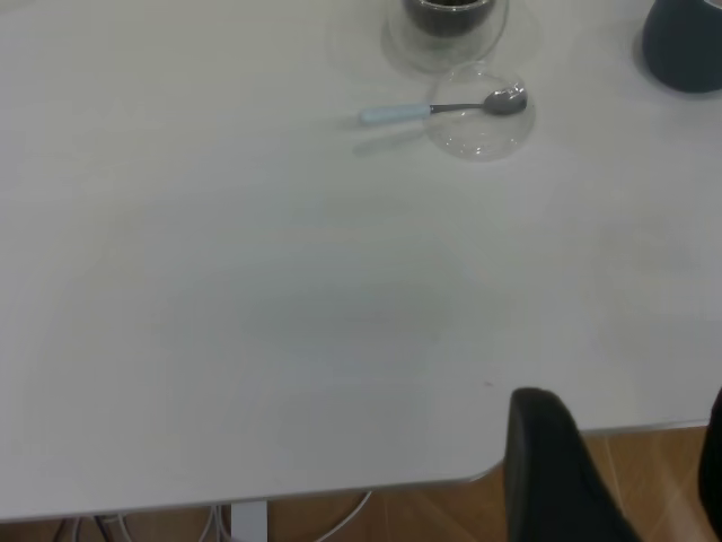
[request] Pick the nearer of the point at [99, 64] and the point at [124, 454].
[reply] the point at [124, 454]
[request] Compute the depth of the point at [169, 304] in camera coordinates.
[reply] 50.5 centimetres
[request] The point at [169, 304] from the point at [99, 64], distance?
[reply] 23.9 centimetres
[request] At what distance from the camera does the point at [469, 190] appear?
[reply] 54.3 centimetres
